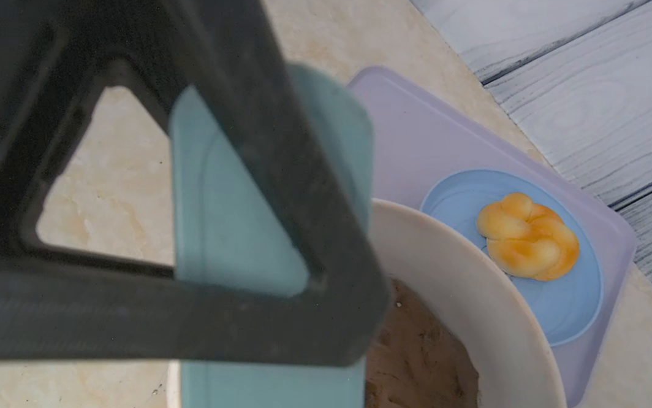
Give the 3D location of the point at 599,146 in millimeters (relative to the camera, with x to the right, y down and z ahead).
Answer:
(304, -52, 536)

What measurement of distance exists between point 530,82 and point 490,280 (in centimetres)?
40.6

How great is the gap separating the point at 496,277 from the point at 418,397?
8.0cm

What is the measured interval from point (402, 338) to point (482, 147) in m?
0.346

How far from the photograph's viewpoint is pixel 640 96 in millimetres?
505

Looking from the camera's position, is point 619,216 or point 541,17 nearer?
point 619,216

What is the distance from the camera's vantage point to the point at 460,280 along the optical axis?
0.863 feet

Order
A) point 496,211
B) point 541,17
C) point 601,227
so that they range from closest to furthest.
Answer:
1. point 496,211
2. point 601,227
3. point 541,17

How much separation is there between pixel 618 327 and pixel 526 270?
11.7 centimetres

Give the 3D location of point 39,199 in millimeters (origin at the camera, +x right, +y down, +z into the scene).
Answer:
(-39, -1, 52)

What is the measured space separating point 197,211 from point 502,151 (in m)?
0.548

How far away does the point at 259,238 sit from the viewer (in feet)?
0.196

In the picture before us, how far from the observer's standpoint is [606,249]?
49.3 cm

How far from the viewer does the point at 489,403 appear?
0.827 ft

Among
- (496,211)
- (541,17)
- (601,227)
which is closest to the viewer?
(496,211)

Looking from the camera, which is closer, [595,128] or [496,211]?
[496,211]

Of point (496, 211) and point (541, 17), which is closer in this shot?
point (496, 211)

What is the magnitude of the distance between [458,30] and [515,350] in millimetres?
500

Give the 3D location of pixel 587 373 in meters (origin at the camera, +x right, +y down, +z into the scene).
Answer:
(0.246, 0.153, 0.409)

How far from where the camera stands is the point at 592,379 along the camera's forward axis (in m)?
0.413

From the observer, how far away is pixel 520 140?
57.6cm

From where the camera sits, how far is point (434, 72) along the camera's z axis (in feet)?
1.999

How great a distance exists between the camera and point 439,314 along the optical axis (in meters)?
0.280
